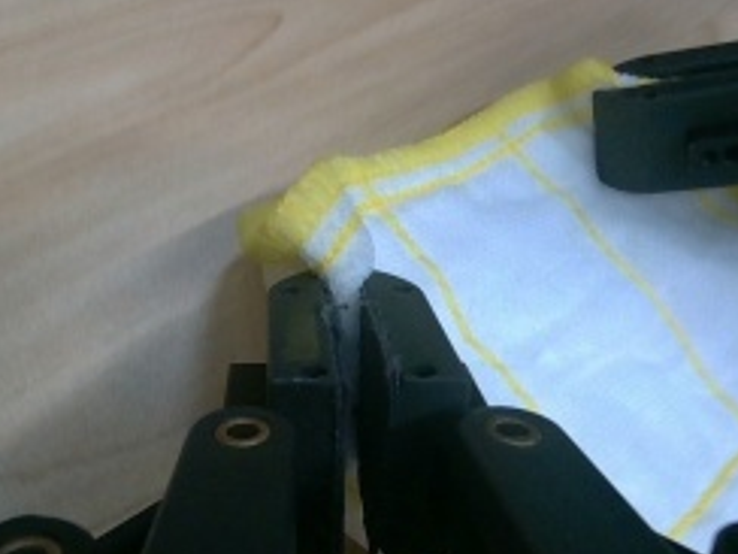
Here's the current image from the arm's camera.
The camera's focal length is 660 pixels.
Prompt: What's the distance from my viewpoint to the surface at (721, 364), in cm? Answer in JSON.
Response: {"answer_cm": 15.2}

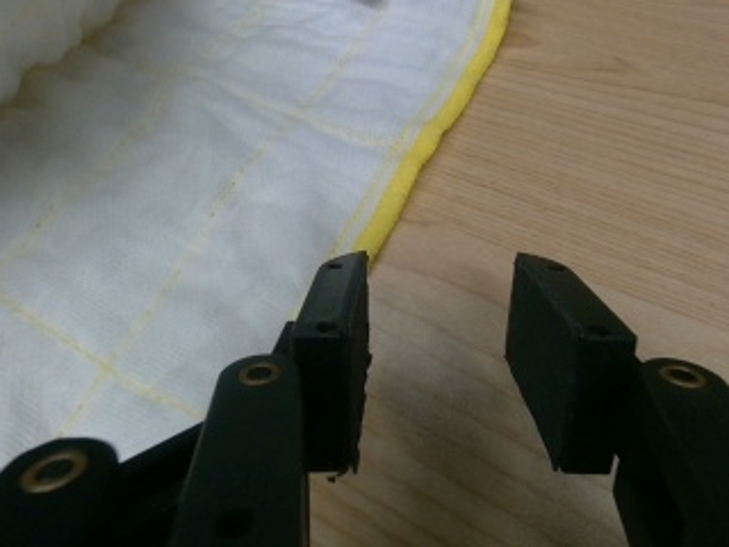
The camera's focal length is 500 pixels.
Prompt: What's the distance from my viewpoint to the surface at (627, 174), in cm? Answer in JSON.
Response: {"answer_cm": 14.4}

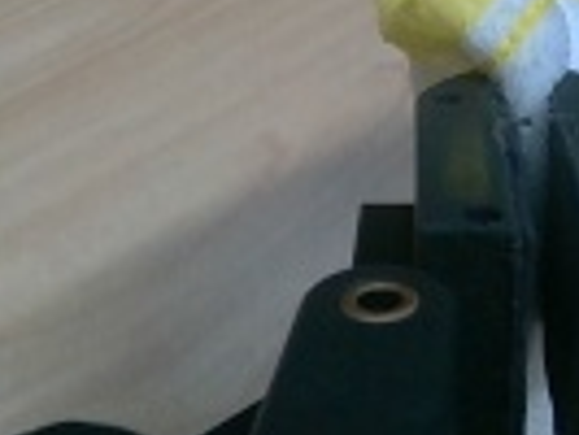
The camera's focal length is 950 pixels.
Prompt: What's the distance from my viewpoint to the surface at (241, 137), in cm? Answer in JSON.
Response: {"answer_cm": 23.1}

